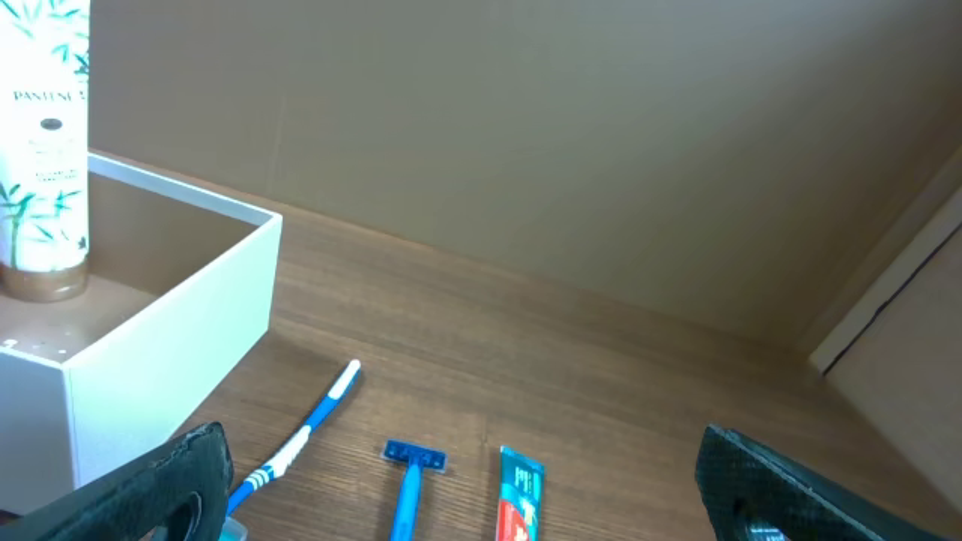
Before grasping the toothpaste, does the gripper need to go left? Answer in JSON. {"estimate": false}
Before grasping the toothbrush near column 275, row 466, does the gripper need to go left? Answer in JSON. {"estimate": true}
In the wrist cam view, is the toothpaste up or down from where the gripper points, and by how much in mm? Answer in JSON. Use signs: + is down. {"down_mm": 188}
